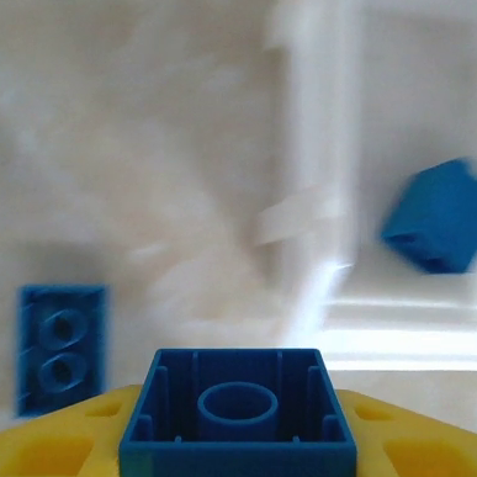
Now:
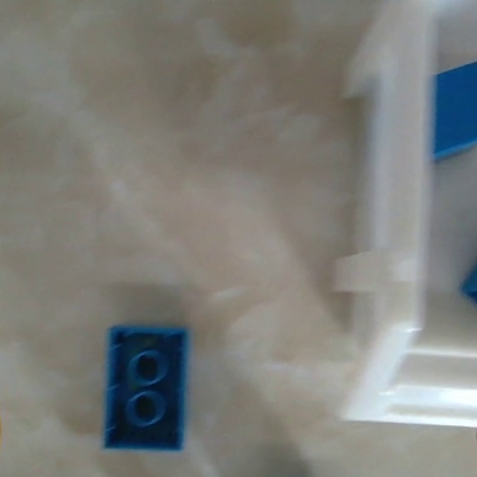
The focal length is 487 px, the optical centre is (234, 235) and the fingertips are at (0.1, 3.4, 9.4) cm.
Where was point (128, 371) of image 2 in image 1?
[41, 333]
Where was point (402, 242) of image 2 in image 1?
[331, 180]
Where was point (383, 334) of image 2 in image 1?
[313, 275]
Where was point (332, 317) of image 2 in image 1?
[257, 272]
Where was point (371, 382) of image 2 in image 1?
[299, 327]
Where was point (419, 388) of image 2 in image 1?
[345, 333]
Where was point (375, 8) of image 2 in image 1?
out of view
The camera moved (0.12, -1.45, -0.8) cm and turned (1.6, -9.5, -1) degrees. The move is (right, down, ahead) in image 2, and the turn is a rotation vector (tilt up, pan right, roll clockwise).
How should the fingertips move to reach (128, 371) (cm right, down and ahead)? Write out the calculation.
In image 1: (41, 333)
Lens distortion: small
With the camera's turn undone = (41, 333) rotated by (-1.6, 9.5, 1) degrees = (127, 339)
Shift in y = 339 - 371 = -32 px
Pixels from centre = 339 - 235 = 104 px
Depth = (focal length · move down - pixels from centre · move ahead) / shift = (487 · (-1.45) - 104 · (-0.8)) / (-32) = (-706.15 - (-83.2)) / (-32) = -622.95 / (-32) = 19.5 cm
Right of the camera = (x - centre x) · depth / focal length = (128 - 234) · 19.5 / 487 = -4.2 cm
Down from the camera = (y - centre y) · depth / focal length = (371 - 235) · 19.5 / 487 = 5.4 cm
Offset = (right, down, depth) - fingertips = (-4.2, 5.4, 19.5) - (0.1, 3.4, 9.4) = (-4.3, 2.0, 10.1) cm
Between the fingers? no
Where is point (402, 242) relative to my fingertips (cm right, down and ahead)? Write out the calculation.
In image 1: (331, 180)
Lens distortion: small
With the camera's turn undone = (331, 180) rotated by (-1.6, 9.5, 1) degrees = (419, 194)
Shift in y = 194 - 242 = -48 px
Pixels from centre = 194 - 235 = -41 px
Depth = (focal length · move down - pixels from centre · move ahead) / shift = (487 · (-1.45) - (-41) · (-0.8)) / (-48) = (-706.15 - 32.8) / (-48) = -738.95 / (-48) = 15.4 cm
Right of the camera = (x - centre x) · depth / focal length = (402 - 234) · 15.4 / 487 = 5.3 cm
Down from the camera = (y - centre y) · depth / focal length = (242 - 235) · 15.4 / 487 = 0.2 cm
Offset = (right, down, depth) - fingertips = (5.3, 0.2, 15.4) - (0.1, 3.4, 9.4) = (5.2, -3.2, 6.0) cm
Between the fingers? no
